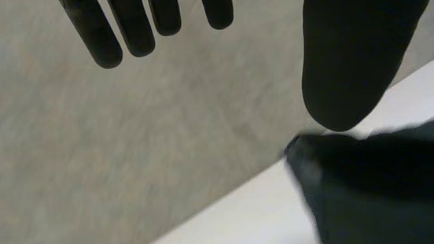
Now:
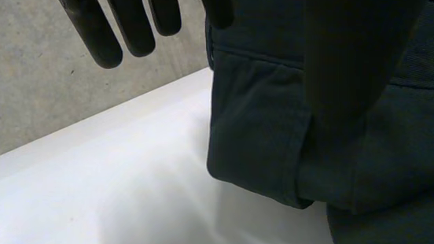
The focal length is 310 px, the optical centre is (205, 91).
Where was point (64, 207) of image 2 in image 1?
out of view
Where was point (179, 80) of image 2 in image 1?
[252, 182]
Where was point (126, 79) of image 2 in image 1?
[200, 188]
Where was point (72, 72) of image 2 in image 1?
[151, 189]
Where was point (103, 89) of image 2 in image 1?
[180, 201]
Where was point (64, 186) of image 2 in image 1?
out of view
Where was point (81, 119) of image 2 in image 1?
[163, 234]
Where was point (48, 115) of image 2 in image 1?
[133, 234]
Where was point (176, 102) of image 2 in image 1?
[256, 212]
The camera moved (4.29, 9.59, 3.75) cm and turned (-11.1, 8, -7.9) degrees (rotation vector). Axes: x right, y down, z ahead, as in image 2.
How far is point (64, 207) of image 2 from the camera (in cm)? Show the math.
In image 1: out of view, so can't triangulate
Depth by eye ≈ 38.6 cm
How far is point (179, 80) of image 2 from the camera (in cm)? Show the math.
In image 1: (252, 182)
Lens distortion: small
Without the rotation = (252, 182) rotated by (11.1, -8, 7.9) degrees = (199, 121)
Disparity in y = 121 - 80 = 41 px
Pixels from centre = 121 - 91 = 30 px
Depth = (focal length × move down - pixels from centre × move ahead) / disparity = (310 × 9.59 - 30 × 3.75) / 41 = (2972.9 - 112.5) / 41 = 2860.4 / 41 = 69.8 cm
